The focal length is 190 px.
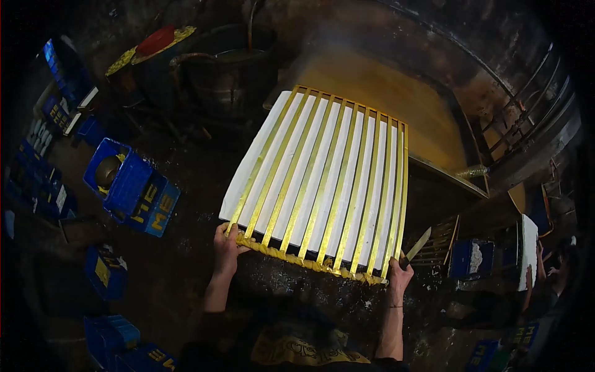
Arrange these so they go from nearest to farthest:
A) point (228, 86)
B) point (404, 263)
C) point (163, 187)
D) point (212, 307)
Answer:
point (212, 307)
point (404, 263)
point (228, 86)
point (163, 187)

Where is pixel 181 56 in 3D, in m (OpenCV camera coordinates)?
(-0.600, -0.687, 0.682)

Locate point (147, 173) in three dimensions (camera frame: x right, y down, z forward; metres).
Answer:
(-0.967, -0.091, 0.959)

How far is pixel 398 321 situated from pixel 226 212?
53.6cm

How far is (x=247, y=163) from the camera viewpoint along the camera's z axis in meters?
0.531

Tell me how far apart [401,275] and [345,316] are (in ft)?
3.576

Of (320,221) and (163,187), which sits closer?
(320,221)

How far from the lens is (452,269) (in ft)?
3.852

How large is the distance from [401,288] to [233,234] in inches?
17.58

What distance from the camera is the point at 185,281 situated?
1.250 meters

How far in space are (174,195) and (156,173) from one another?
1.048 feet

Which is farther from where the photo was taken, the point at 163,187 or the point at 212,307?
the point at 163,187

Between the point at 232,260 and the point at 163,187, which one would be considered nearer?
the point at 232,260

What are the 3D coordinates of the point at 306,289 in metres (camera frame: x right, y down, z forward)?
(0.070, 0.721, 1.227)

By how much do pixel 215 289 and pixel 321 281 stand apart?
1.144 metres

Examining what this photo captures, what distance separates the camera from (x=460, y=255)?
1.107 metres

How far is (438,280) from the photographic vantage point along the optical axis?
1.286 m

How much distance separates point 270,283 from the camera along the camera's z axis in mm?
1249

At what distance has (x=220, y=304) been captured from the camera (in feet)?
1.143

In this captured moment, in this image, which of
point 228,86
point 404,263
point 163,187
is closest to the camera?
point 404,263

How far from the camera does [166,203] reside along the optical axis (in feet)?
4.197

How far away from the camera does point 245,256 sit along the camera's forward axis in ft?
4.427

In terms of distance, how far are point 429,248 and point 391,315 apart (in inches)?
55.25
